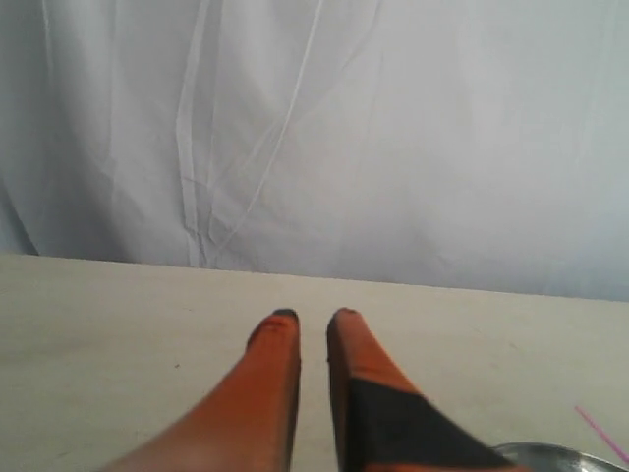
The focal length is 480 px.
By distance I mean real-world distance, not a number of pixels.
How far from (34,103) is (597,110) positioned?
72.0 cm

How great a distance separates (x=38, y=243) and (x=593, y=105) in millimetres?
754

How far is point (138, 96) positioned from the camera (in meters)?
0.544

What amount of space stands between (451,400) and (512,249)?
0.382 metres

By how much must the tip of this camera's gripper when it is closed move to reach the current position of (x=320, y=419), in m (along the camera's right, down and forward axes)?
(0.004, 0.124, 0.251)

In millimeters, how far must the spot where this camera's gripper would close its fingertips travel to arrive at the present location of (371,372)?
35

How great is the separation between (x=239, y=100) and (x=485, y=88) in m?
0.322

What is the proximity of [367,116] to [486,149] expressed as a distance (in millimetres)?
184

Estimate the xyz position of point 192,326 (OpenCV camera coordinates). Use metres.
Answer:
(-0.113, 0.105, 0.454)

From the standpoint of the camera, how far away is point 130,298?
480mm

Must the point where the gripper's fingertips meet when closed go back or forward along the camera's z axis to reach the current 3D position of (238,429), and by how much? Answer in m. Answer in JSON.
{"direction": "back", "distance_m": 0.052}

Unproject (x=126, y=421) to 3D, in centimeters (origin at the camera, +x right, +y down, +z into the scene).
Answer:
(-12.8, 14.1, 33.3)

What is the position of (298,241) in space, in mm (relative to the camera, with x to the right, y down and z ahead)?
(-20, 37, 656)

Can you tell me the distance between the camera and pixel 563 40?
64.4 cm

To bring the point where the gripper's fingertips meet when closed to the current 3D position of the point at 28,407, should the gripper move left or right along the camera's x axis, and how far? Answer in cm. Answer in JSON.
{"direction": "left", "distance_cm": 19.3}

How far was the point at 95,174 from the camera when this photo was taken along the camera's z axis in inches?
22.27

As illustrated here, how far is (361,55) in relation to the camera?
583 millimetres

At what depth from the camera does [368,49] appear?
58.3 centimetres

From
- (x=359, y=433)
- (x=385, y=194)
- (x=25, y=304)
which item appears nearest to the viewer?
(x=359, y=433)

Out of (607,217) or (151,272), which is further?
(607,217)

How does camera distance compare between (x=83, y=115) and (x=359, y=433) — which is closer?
(x=359, y=433)

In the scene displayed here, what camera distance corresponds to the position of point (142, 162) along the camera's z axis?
0.572 metres

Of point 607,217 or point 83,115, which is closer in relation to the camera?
point 83,115

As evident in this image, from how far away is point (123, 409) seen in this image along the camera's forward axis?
0.342 metres

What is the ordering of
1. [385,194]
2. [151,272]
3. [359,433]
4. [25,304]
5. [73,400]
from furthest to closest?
[385,194]
[151,272]
[25,304]
[73,400]
[359,433]

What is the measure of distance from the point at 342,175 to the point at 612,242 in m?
0.467

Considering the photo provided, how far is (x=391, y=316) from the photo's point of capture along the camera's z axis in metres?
0.552
